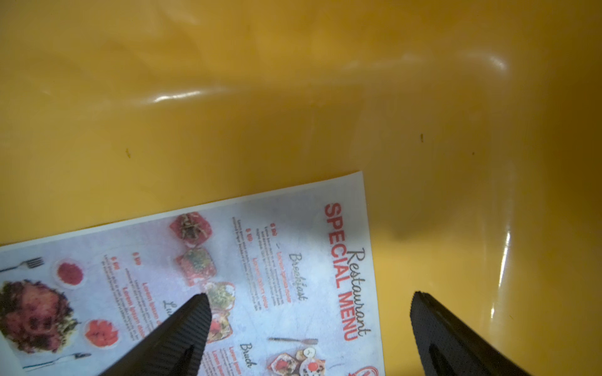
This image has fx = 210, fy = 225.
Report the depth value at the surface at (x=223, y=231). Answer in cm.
around 11.1cm
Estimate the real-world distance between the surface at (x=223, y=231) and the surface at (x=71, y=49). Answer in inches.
around 3.6in
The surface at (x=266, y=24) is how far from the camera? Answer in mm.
around 89mm
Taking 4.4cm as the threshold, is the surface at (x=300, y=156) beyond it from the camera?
yes
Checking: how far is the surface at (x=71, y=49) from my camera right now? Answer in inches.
around 3.3in
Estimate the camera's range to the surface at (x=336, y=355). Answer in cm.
around 13.4cm
